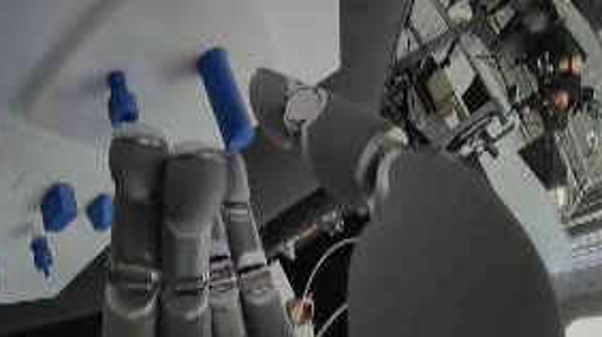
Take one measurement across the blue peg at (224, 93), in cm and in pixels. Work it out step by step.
Real span ≈ 4.6 cm
Opposite edges: (207, 49), (245, 148)
Span in pixels = √((245 − 207)² + (148 − 49)²) = 106 px
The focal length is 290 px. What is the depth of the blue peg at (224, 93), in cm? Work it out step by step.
Distance = focal length × real span ÷ span in pixels = 290 × 4.6 ÷ 106 = 12.6 cm
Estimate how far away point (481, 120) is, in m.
1.11
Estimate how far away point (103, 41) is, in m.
0.09
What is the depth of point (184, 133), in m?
0.18
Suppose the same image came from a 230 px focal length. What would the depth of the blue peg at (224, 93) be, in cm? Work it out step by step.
Distance = focal length × real span ÷ span in pixels = 230 × 4.6 ÷ 106 = 10.0 cm
